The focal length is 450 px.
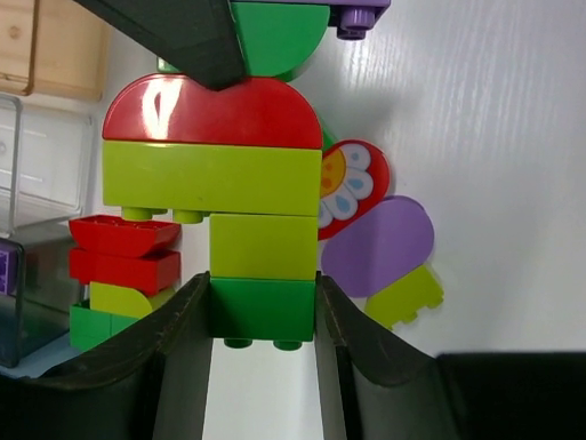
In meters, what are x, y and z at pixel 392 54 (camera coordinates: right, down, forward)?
(0.055, -0.092, 0.250)

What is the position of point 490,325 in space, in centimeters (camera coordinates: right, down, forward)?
(11.2, 6.0, 25.4)

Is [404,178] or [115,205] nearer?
[115,205]

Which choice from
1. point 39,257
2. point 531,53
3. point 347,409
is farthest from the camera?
point 39,257

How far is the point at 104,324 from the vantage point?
0.927 ft

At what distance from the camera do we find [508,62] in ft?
0.775

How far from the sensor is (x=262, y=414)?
29.7cm

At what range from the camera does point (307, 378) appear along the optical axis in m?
0.286

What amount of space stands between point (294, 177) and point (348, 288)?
0.423ft

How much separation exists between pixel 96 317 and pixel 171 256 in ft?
0.205

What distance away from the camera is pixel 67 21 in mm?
273

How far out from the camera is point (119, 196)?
0.127 m

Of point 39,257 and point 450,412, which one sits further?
point 39,257

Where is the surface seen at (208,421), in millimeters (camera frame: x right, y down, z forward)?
(-59, 141, 308)

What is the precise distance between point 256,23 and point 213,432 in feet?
0.917

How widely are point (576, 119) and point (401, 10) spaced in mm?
108

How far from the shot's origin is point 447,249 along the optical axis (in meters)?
0.255

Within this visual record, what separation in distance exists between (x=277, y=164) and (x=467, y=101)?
6.38 inches

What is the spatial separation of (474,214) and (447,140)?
4.4cm

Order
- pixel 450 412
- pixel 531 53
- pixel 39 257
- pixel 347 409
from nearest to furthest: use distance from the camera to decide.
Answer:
pixel 450 412, pixel 347 409, pixel 531 53, pixel 39 257

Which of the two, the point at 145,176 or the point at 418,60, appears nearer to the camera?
the point at 145,176

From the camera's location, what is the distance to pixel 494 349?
0.255 metres

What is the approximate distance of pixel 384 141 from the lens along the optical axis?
25.6cm
